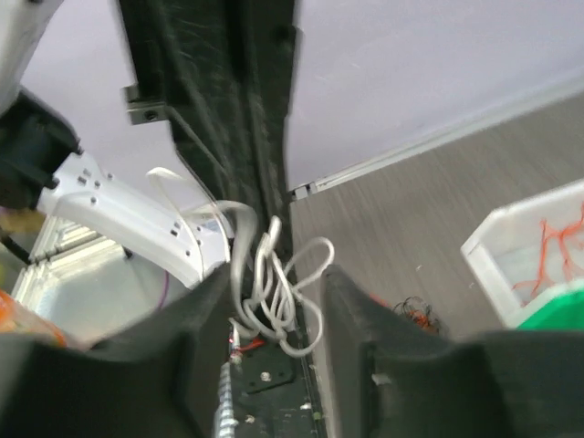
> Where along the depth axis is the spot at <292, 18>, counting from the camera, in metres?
The spot at <292, 18> sits about 0.135 metres away.
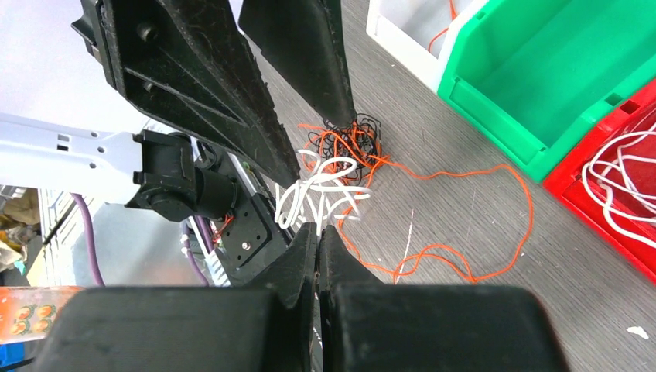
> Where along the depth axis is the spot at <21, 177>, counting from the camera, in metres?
The spot at <21, 177> sits about 0.285 metres away.
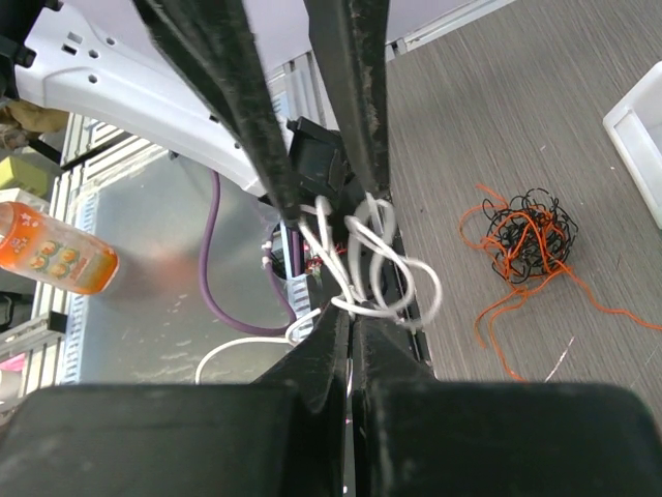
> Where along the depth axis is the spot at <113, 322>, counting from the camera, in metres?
The spot at <113, 322> sits about 0.641 metres away.
